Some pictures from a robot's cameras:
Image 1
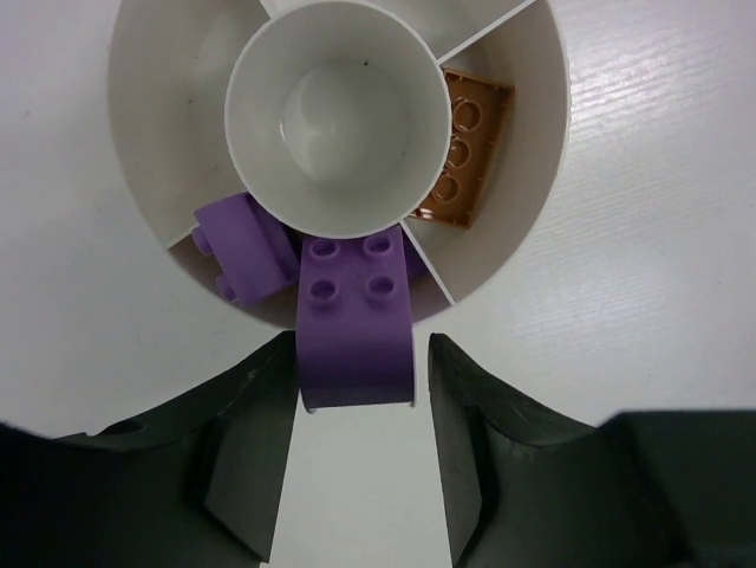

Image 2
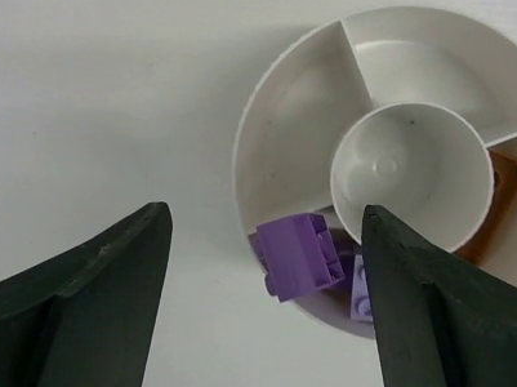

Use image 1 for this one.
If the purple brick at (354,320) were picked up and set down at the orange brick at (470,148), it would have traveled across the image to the right.
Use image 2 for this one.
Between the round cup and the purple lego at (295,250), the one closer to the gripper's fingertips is the purple lego.
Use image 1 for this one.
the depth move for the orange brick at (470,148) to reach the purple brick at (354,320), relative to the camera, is closer
